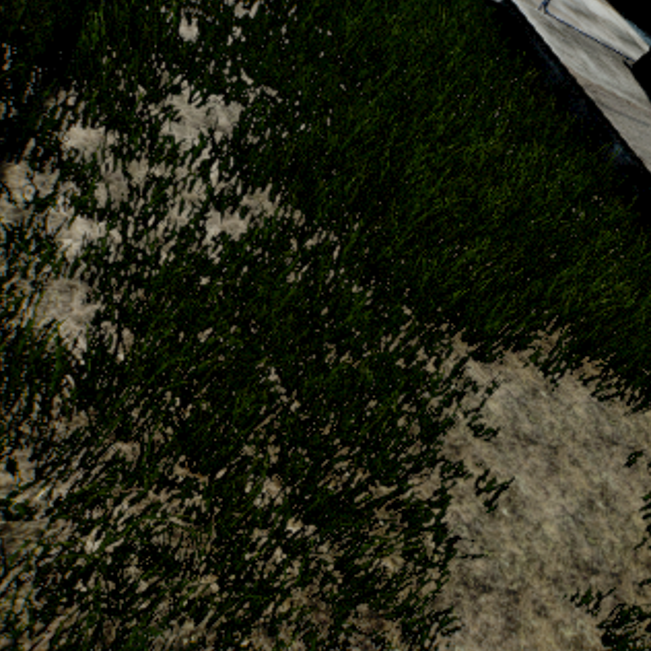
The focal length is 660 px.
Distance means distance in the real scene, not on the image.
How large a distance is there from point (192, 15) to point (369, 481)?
17.3ft

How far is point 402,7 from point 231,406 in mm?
7742

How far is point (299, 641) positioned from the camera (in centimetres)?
317

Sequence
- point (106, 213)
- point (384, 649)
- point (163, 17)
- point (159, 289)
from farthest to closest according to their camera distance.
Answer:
point (163, 17)
point (106, 213)
point (159, 289)
point (384, 649)

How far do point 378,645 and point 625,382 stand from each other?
3.75 m

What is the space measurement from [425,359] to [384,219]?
1.54 metres

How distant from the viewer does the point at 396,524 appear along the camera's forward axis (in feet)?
12.6

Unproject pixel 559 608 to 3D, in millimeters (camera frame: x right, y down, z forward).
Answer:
(1464, 1760, 3984)

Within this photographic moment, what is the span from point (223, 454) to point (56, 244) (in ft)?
5.19

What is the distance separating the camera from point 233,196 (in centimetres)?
490

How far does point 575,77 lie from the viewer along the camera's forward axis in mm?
10172

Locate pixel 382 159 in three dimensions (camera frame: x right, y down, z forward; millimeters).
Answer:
(541, -1512, 5982)

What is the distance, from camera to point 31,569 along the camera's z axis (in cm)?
273

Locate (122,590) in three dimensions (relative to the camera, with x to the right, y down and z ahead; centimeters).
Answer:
(-87, 116, 298)

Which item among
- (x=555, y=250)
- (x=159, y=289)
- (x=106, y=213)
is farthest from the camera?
(x=555, y=250)

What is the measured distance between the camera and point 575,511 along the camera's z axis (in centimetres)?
462

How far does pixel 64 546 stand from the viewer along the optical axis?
9.73 ft

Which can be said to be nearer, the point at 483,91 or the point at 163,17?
the point at 163,17

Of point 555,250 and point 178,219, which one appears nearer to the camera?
point 178,219

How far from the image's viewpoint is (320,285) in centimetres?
439

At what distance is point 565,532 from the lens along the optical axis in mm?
4436

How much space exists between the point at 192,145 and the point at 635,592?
457 centimetres

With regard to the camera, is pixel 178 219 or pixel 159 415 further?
pixel 178 219
